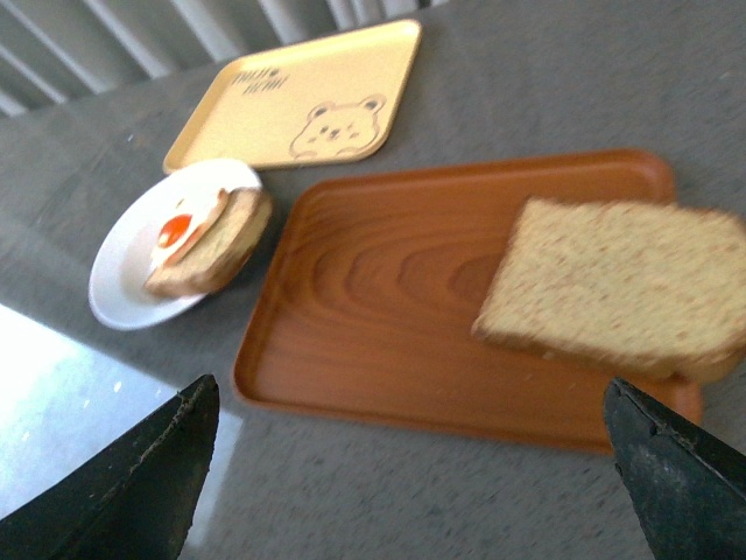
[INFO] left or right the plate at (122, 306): Left.
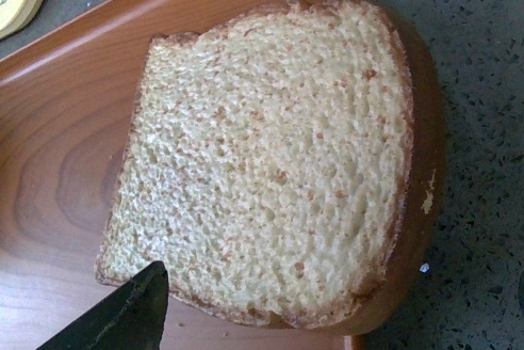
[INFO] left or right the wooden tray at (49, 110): Left.
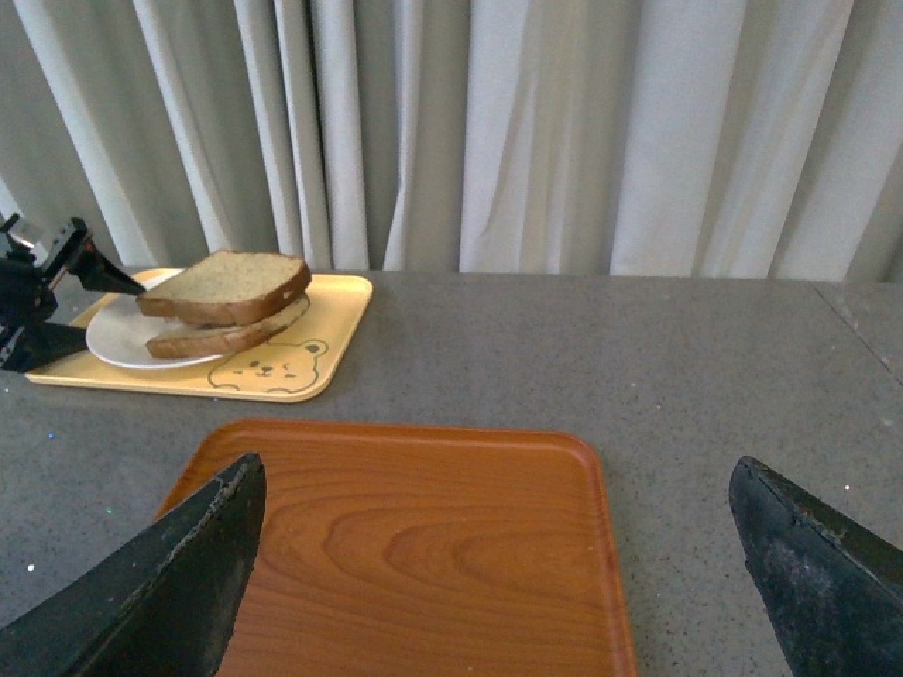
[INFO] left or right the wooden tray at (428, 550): Left.
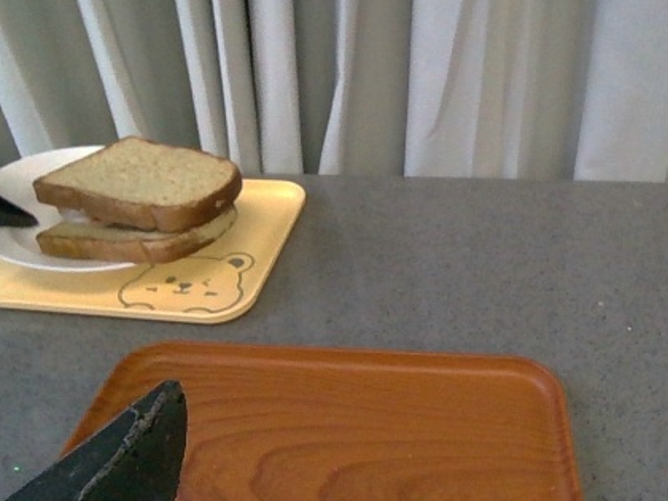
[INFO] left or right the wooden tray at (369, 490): Left.
